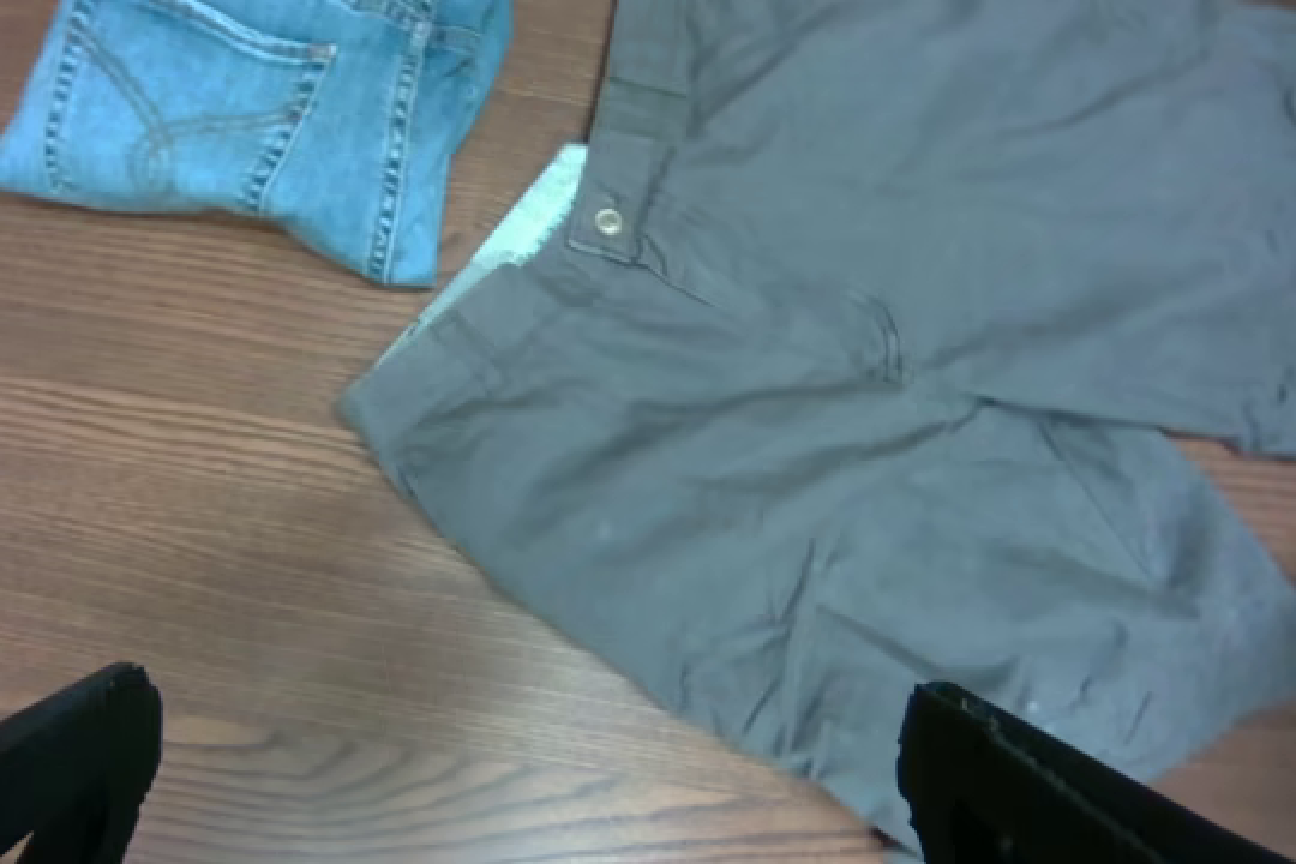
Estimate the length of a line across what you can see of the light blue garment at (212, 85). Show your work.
True size ≈ 21.7 cm
Edge pixels: (43, 44), (456, 144)
Size in the image = sqrt((456 - 43)^2 + (144 - 44)^2) = 425 px
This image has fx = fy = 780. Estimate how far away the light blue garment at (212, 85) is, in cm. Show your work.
Depth = focal length * true size / size in the image = 780 * 21.7 / 425 = 39.8 cm
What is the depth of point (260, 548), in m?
0.42
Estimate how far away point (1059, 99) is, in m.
0.49
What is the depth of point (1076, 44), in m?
0.50
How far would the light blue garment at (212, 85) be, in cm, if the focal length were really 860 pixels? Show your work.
Depth = focal length * true size / size in the image = 860 * 21.7 / 425 = 43.9 cm
